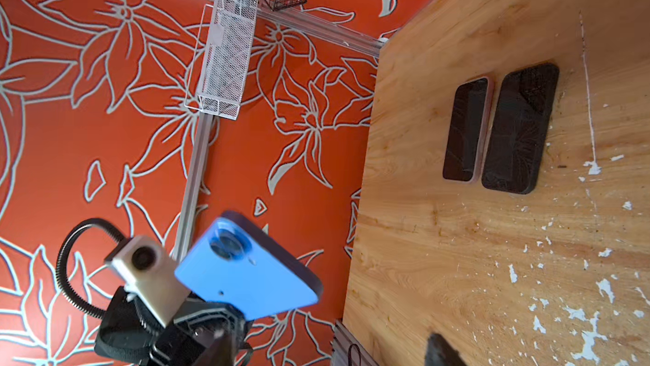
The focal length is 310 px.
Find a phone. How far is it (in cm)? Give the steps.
Position in the image: (235, 269)
Opposite edges: (199, 238), (287, 310)
Size in the image = √((287 - 199)² + (310 - 238)²) = 114 px
Actual size ≈ 7.2 cm
Distance from the camera = focal length × actual size / size in the image = 310 × 7.2 / 114 = 19.6 cm
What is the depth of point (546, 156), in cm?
36.1
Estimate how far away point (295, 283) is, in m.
0.178
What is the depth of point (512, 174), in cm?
38.9
